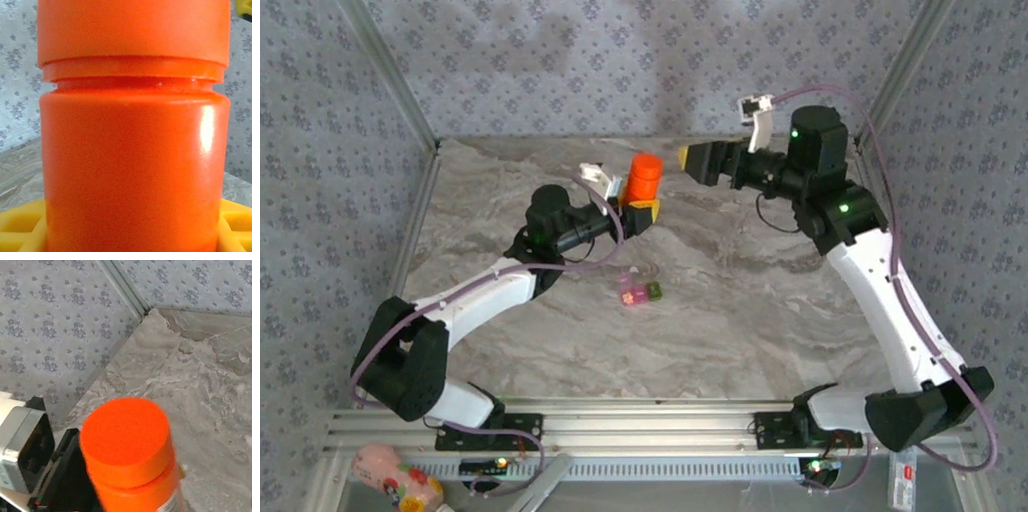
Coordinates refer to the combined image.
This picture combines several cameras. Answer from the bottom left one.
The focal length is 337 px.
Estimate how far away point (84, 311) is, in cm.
88.5
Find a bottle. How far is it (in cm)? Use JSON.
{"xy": [131, 469], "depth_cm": 16.7}
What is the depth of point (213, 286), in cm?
72.0
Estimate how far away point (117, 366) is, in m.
0.848
